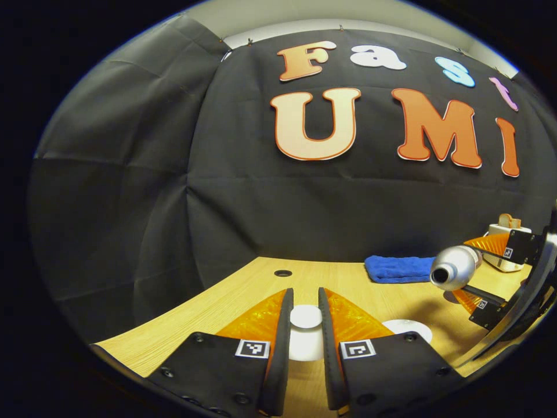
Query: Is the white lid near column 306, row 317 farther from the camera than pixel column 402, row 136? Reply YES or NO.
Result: NO
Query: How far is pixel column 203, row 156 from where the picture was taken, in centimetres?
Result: approximately 66.7 centimetres
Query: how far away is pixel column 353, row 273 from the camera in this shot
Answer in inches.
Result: approximately 21.1 inches
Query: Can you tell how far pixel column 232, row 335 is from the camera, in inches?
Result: approximately 3.0 inches
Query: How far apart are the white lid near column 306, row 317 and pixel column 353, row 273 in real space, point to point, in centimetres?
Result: approximately 51.8 centimetres
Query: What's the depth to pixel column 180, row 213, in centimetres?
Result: approximately 63.1 centimetres
